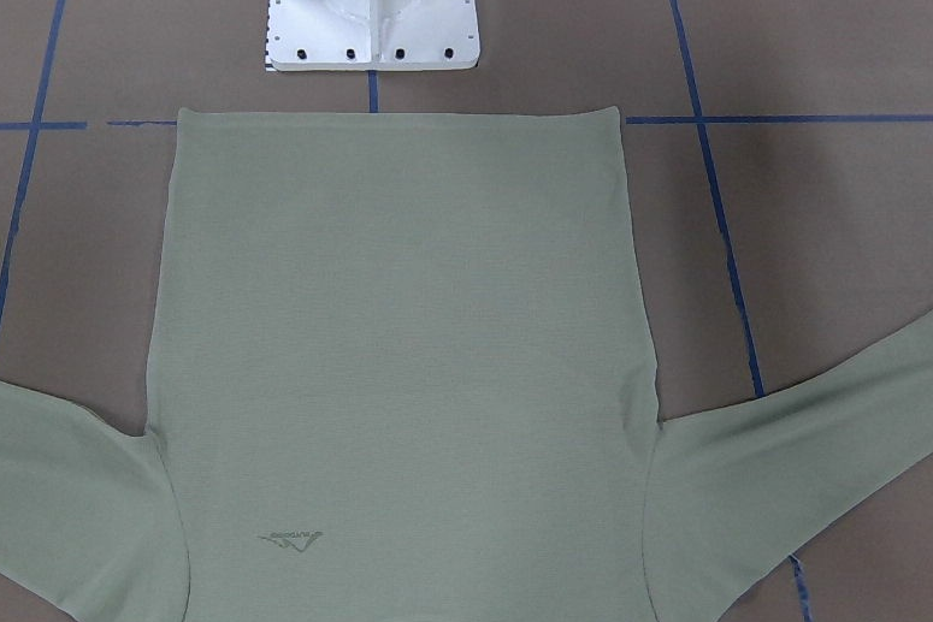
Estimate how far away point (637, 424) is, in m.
0.837
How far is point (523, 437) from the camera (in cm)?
83.8
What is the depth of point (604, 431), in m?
0.845
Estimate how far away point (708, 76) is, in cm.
105.8
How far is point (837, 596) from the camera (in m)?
0.789
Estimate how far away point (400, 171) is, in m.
0.966
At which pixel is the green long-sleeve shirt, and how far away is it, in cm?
(400, 486), 81.4 cm
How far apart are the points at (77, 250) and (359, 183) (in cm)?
31.8
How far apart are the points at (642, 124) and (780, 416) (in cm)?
39.4
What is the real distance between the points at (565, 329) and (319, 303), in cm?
26.5
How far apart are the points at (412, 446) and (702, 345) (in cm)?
33.1
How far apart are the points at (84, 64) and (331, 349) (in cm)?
49.0
